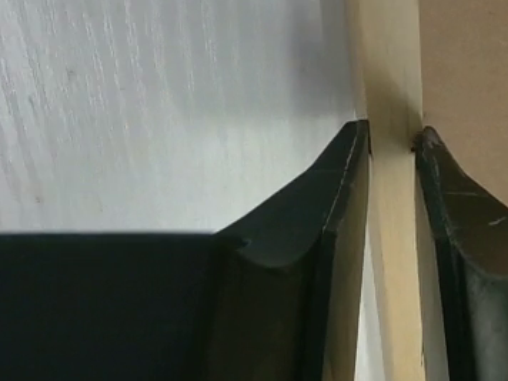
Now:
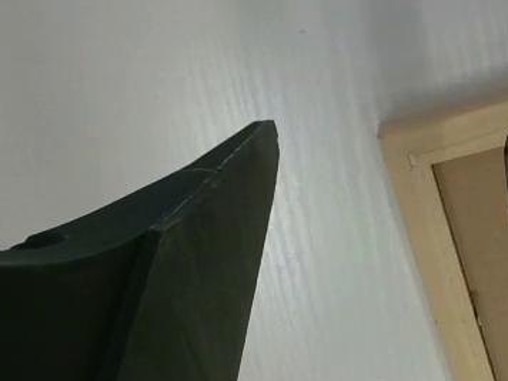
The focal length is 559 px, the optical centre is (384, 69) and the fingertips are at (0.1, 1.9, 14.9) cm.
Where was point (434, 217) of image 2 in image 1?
[401, 0]
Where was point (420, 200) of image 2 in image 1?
out of view
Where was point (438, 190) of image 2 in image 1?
out of view
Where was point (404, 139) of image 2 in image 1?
out of view
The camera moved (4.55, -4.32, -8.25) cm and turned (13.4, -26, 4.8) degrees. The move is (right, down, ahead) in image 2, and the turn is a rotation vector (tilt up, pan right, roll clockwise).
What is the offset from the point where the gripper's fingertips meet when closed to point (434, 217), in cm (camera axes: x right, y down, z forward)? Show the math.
Match in image 1: (401, 0)
Lens distortion: small
With the camera's turn undone = (401, 0) rotated by (-13.4, 26, -4.8) degrees = (678, 120)
Parallax in x = 678 - 434 = 244 px
Pixels from centre = 678 - 384 = 294 px
Depth = (focal length * move right - pixels from centre * move ahead) / parallax = (559 * 4.55 - 294 * (-8.25)) / 244 = (2543.45 - (-2425.5)) / 244 = 4968.95 / 244 = 20.4 cm
Right of the camera = (x - centre x) * depth / focal length = (434 - 384) * 20.4 / 559 = 1.8 cm
Down from the camera = (y - centre y) * depth / focal length = (217 - 69) * 20.4 / 559 = 5.4 cm
Offset = (right, down, depth) - fingertips = (1.8, 5.4, 20.4) - (0.1, 1.9, 14.9) = (1.7, 3.5, 5.5) cm
Is that point where the fingertips would close? no
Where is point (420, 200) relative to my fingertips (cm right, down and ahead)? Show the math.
Match in image 1: out of view, so can't triangulate
Depth: about 20.4 cm
Right of the camera = (x - centre x) * depth / focal length = (420 - 384) * 20.4 / 559 = 1.3 cm
Down from the camera = (y - centre y) * depth / focal length = (200 - 69) * 20.4 / 559 = 4.8 cm
Offset = (right, down, depth) - fingertips = (1.3, 4.8, 20.4) - (0.1, 1.9, 14.9) = (1.2, 2.9, 5.5) cm
Is that point where the fingertips would close? no
